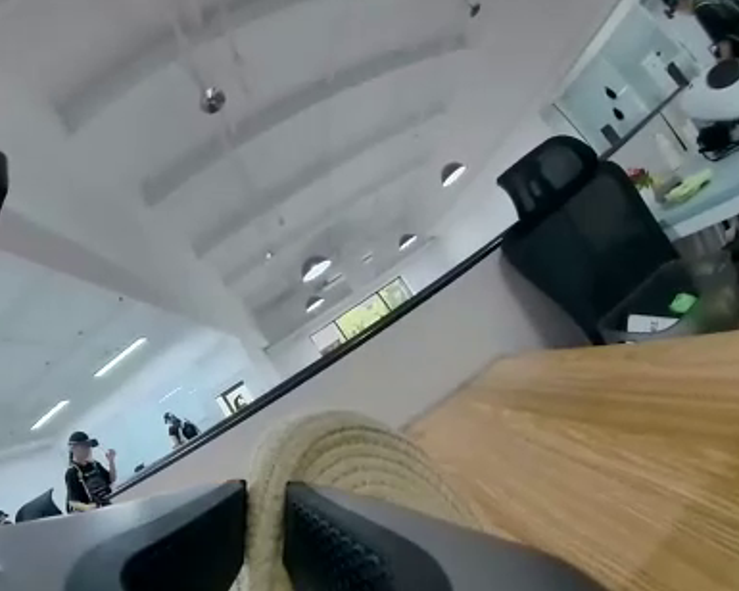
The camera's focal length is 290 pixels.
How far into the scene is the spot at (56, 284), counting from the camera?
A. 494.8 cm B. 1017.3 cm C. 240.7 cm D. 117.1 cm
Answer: C
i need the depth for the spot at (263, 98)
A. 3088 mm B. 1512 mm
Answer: A
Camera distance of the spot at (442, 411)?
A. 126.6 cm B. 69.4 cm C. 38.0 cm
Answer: B
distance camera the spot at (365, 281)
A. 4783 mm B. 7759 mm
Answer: B
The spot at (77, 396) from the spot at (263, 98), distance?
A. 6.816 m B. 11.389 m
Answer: A
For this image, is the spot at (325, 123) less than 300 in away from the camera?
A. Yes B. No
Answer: A
